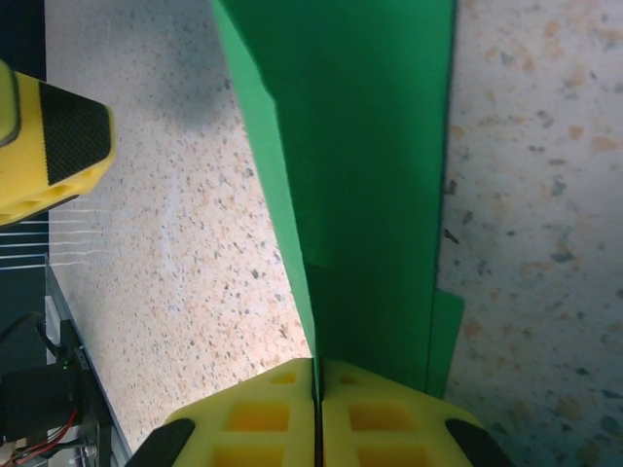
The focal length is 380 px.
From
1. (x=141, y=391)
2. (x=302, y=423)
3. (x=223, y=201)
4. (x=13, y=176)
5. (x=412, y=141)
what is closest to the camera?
(x=302, y=423)

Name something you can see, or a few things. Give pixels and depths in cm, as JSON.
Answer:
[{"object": "paper", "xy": [370, 175], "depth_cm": 8.9}]

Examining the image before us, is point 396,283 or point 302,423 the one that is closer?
point 302,423

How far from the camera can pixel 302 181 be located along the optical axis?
97 millimetres

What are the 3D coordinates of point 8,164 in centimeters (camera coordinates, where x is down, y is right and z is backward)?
(-2.1, -8.7, -10.7)

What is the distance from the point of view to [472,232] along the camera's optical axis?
77 mm

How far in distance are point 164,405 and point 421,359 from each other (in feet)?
0.619

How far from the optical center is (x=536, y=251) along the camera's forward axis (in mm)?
68

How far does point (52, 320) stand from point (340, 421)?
2.129ft

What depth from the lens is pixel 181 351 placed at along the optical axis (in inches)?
7.70

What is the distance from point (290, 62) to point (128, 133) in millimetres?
193

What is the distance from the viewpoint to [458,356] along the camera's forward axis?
0.080 metres

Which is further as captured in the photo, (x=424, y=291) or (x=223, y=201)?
(x=223, y=201)

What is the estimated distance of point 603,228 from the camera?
6.0 centimetres

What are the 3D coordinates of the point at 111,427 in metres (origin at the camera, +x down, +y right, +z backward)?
(0.163, -0.173, -0.323)

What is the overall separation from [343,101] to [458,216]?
0.038 metres

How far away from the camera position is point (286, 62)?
0.311 feet

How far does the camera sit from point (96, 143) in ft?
0.349
